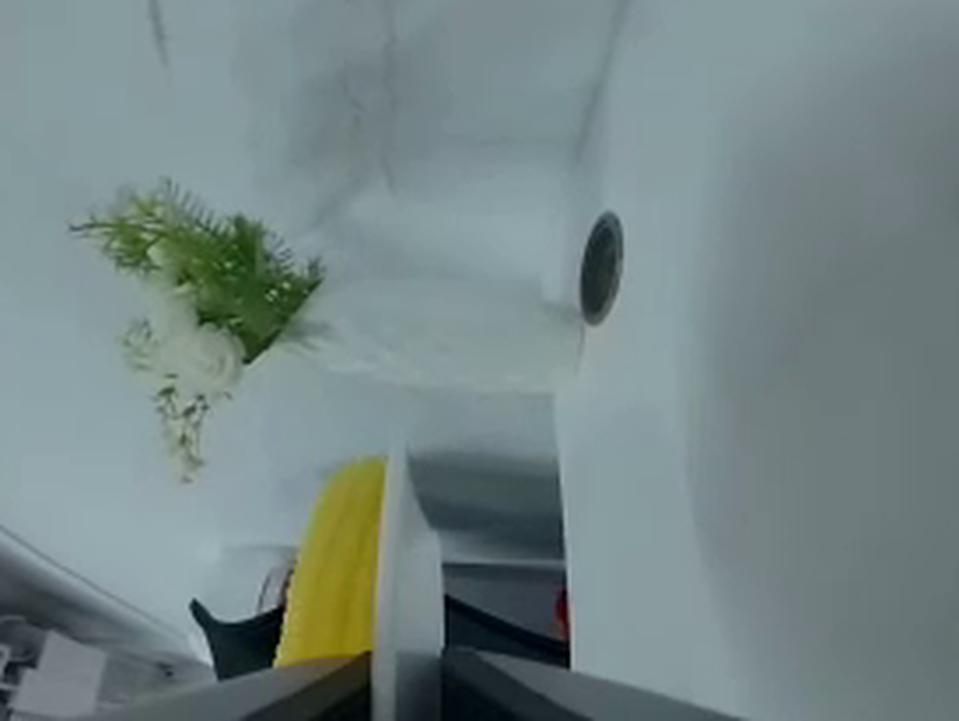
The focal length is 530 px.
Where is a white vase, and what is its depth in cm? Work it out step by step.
Position in the image: (379, 327)
Edges: (426, 387), (434, 279)
Size in pixels = √((434 − 426)² + (387 − 279)²) = 108 px
True size ≈ 7.1 cm
Depth = focal length × true size ÷ size in pixels = 530 × 7.1 ÷ 108 = 34.8 cm
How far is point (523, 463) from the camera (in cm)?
79.8
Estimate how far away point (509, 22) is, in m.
0.300
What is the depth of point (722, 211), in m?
0.186
